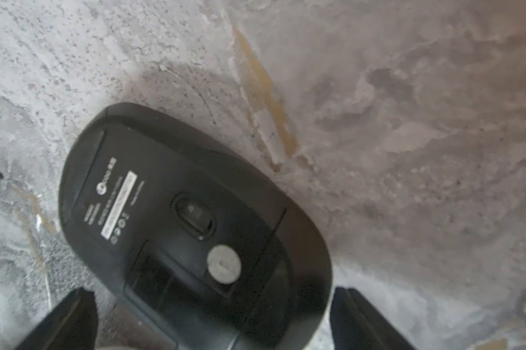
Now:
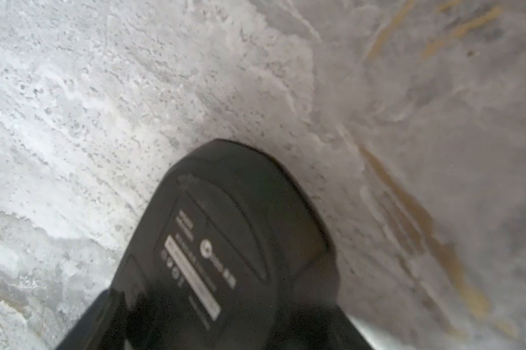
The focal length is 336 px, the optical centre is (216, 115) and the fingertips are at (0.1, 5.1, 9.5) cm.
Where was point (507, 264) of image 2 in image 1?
[311, 115]
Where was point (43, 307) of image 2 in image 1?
out of view
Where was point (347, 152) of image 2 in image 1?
[224, 29]
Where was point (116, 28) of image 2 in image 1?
out of view
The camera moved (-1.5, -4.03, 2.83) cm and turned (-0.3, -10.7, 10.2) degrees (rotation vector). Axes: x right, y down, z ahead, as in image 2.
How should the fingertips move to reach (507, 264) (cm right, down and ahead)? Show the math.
Same point in image 1: (311, 115)
Lens distortion: small
Without the rotation = (311, 115) rotated by (0.3, 10.7, -10.2) degrees = (381, 89)
Disparity in y = 89 - 264 = -175 px
Pixels from centre = 89 - 115 = -26 px
Depth = (focal length * move down - pixels from centre * move ahead) / disparity = (336 * (-4.03) - (-26) * 2.83) / (-175) = (-1354.08 - (-73.58)) / (-175) = -1280.5 / (-175) = 7.3 cm
Right of the camera ≈ 6.4 cm
Down from the camera ≈ 3.0 cm
Offset = (right, down, depth) - fingertips = (6.4, 3.0, 7.3) - (0.1, 5.1, 9.5) = (6.3, -2.1, -2.2) cm
Between the fingers? no
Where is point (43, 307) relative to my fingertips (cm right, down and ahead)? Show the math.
Same point in image 1: out of view, so can't triangulate
Estimated depth ≈ 15.2 cm
Right of the camera ≈ -7.8 cm
Down from the camera ≈ 8.2 cm
Offset = (right, down, depth) - fingertips = (-7.8, 8.2, 15.2) - (0.1, 5.1, 9.5) = (-7.9, 3.1, 5.7) cm
Between the fingers? no
